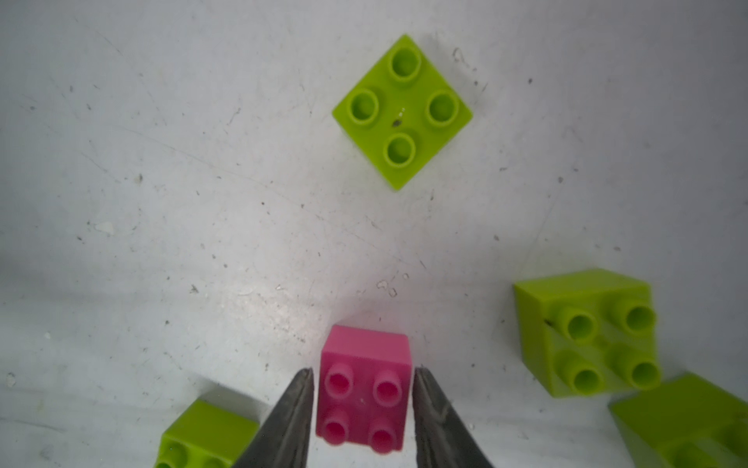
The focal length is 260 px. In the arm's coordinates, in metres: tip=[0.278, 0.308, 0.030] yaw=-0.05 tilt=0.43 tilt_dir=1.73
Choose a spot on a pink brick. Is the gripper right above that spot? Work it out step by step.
Pink brick: at (364, 389)
Where the gripper would land: (367, 383)
Error right in the image ~ 0.000 m
Error up in the image ~ 0.002 m
Image right, in the arm's axes = (cos(yaw), sin(yaw)) = (cos(-0.05), sin(-0.05)) = (0.999, -0.050)
Image up, in the arm's axes = (-sin(yaw), cos(yaw)) = (0.050, 0.999)
Move = error right * image right + error up * image up = 0.000 * (0.999, -0.050) + 0.002 * (0.050, 0.999) = (0.000, 0.002) m
Target = tip + move = (0.278, 0.308) + (0.000, 0.002) = (0.278, 0.310) m
Length of the move = sqrt(0.000**2 + 0.002**2) = 0.002 m
Lined up (within 0.02 m)? 0.002 < 0.02, so yes
